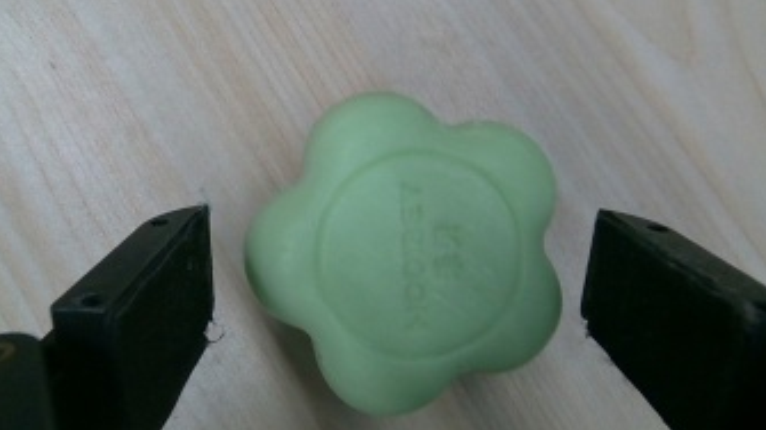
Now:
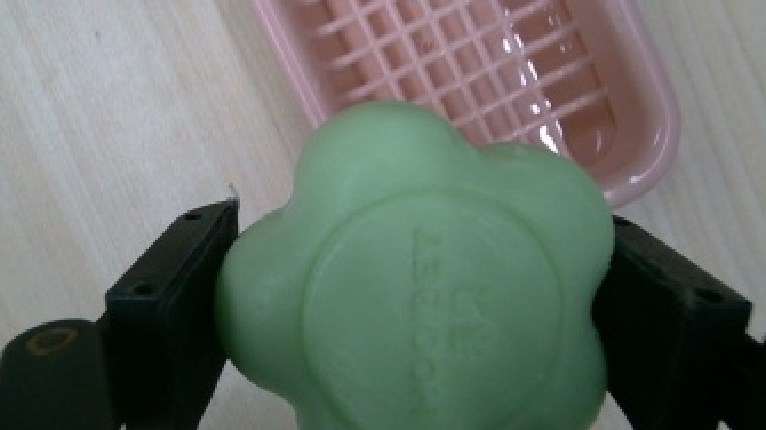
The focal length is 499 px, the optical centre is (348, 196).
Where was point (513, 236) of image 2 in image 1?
moved
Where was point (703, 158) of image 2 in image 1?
out of view
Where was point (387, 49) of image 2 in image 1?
out of view
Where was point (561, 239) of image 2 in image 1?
moved
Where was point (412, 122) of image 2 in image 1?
moved
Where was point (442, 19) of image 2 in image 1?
out of view
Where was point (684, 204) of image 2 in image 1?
out of view
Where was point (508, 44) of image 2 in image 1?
out of view
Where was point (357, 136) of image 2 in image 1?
moved
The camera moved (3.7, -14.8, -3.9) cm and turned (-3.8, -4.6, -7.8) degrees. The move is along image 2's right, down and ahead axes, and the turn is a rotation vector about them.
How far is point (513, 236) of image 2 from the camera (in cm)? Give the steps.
Same point in image 1: it moved, so can't triangulate
Depth by eye ~ 6.6 cm
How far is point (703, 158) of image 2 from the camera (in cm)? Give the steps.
Same point in image 1: out of view, so can't triangulate
Depth by eye ~ 15.3 cm
